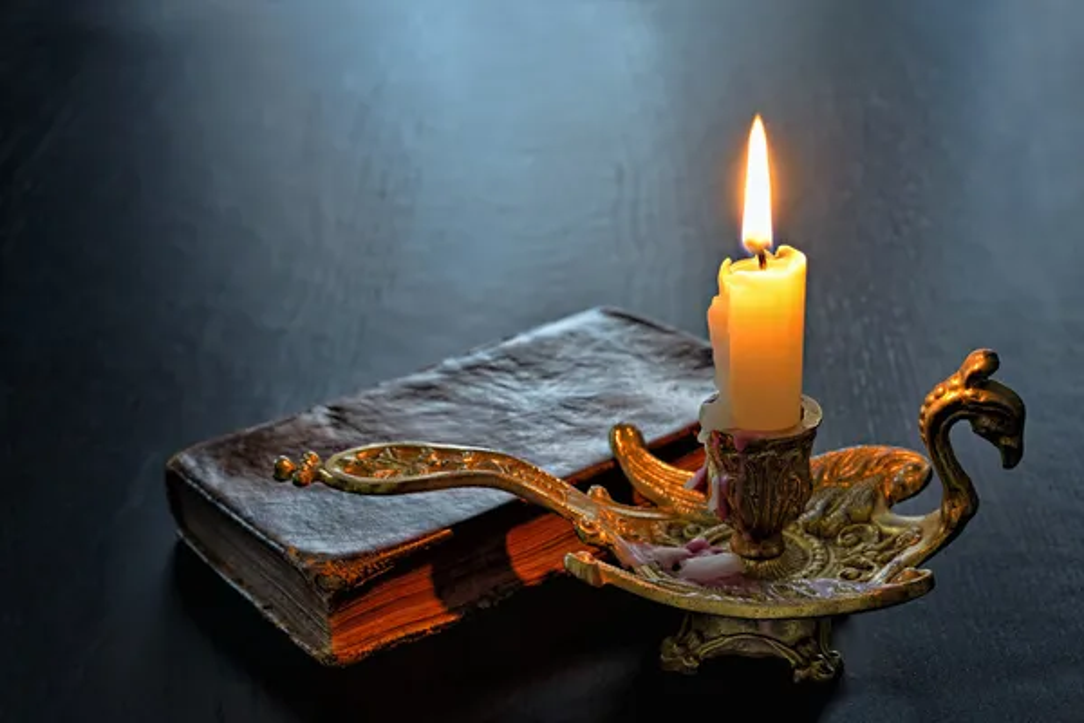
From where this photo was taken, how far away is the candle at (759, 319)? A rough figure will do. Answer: ~0.77 metres
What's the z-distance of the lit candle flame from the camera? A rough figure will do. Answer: ~0.78 metres
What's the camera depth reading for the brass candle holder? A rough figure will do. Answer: ~0.79 metres
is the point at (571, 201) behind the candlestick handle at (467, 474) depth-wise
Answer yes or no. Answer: yes
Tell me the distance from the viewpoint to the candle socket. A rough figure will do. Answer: ~0.78 metres
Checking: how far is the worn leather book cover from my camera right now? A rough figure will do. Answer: ~0.83 metres
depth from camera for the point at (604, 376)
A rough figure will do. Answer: ~0.93 metres
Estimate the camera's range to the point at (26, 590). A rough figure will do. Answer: ~0.89 metres
